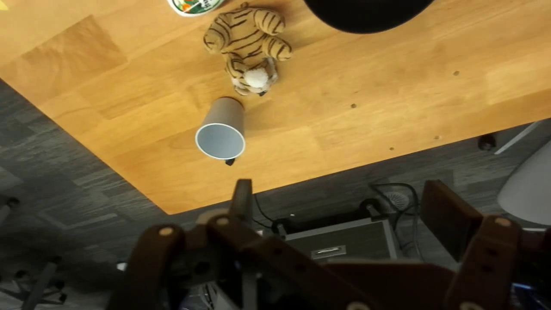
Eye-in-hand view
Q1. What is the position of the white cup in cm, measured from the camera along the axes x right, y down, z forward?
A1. (-9.8, -2.2, 53.4)

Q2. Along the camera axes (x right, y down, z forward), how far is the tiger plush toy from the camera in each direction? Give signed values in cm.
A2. (-4.7, -15.1, 40.0)

